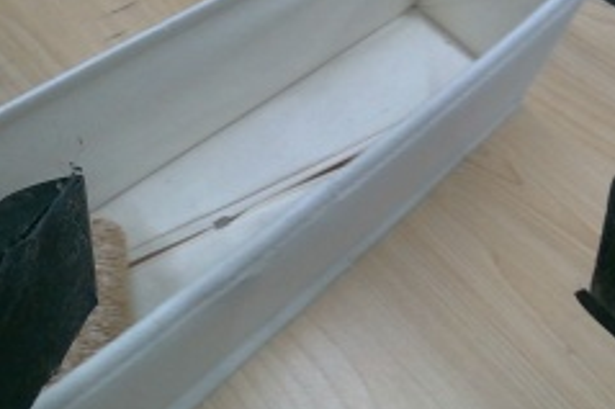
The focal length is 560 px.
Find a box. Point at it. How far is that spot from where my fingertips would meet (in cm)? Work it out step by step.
Where the fingertips would meet: at (339, 194), depth: about 11.2 cm
Box: at (261, 129), depth: about 31.7 cm
Ahead = object depth - fingertip depth = 31.7 - 11.2 = 20.5 cm
Right of the fingertips: about -2.8 cm
Down from the fingertips: about -2.4 cm
Distance = sqrt(ahead^2 + right^2 + down^2) = sqrt(20.5^2 + (-2.8)^2 + (-2.4)^2) = 20.8 cm
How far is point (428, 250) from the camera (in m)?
0.30
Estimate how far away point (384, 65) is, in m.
0.35
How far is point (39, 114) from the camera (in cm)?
21.9
